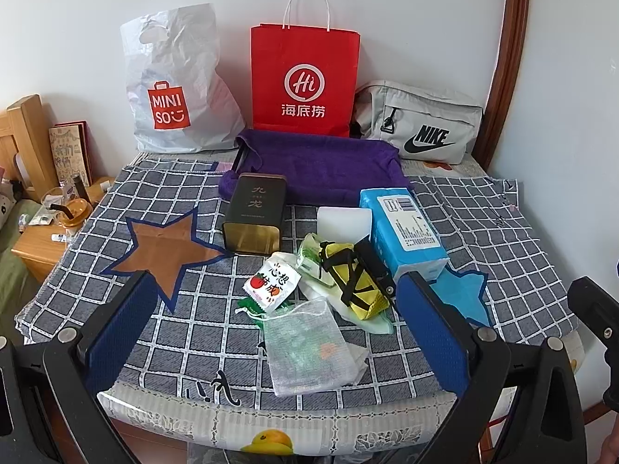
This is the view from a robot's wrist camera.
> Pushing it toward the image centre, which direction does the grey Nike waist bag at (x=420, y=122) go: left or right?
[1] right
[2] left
[2] left
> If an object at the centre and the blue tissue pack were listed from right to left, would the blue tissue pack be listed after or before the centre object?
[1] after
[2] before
[2] before
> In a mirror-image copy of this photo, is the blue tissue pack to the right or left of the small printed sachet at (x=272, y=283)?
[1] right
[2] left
[2] left
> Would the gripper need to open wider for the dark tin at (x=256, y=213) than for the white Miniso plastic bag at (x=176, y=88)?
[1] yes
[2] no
[2] no
